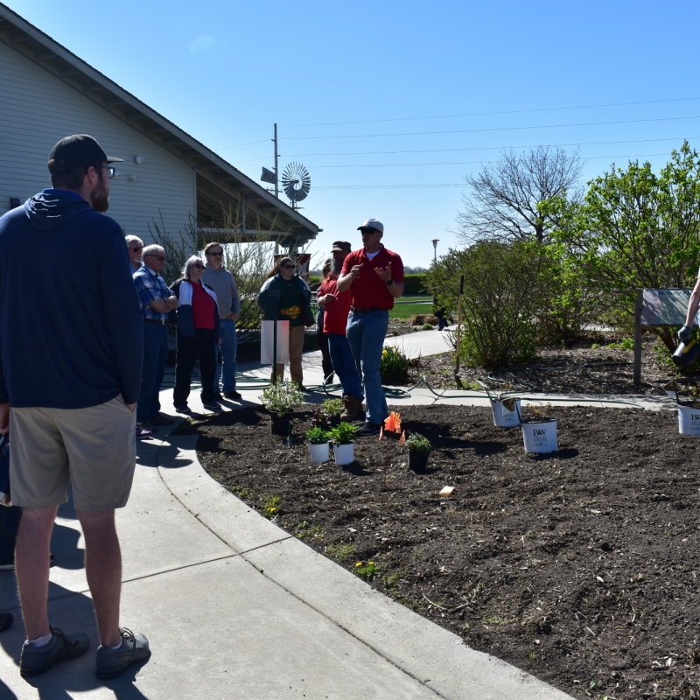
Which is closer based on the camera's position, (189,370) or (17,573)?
(17,573)

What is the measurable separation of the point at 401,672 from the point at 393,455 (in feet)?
10.2

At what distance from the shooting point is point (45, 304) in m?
2.79

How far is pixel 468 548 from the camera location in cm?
395

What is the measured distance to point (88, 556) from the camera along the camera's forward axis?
2869 mm

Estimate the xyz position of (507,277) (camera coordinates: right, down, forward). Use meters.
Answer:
(2.37, -1.09, 10.98)

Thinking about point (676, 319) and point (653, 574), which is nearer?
point (653, 574)

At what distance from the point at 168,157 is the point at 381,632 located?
16.4 metres

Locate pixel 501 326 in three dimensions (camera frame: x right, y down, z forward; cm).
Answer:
(227, -35, 1090)

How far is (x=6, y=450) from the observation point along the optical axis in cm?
336

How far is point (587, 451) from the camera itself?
18.7ft

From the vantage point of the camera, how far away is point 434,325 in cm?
2289

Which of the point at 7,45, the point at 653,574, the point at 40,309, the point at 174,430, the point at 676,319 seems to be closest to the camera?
the point at 40,309

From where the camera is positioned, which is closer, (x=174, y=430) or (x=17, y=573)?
(x=17, y=573)

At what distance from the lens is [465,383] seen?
390 inches

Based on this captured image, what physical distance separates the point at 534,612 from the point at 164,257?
5.73 m

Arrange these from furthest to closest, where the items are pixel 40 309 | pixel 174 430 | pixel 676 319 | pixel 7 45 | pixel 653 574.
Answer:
pixel 7 45, pixel 676 319, pixel 174 430, pixel 653 574, pixel 40 309

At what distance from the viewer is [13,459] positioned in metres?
2.91

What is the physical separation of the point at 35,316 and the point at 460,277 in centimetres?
796

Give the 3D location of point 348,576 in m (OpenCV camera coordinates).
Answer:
(-0.01, 1.17, 3.75)

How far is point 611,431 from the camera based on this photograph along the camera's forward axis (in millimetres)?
6305

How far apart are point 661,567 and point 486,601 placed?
2.94 ft

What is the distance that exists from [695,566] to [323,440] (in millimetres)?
3009
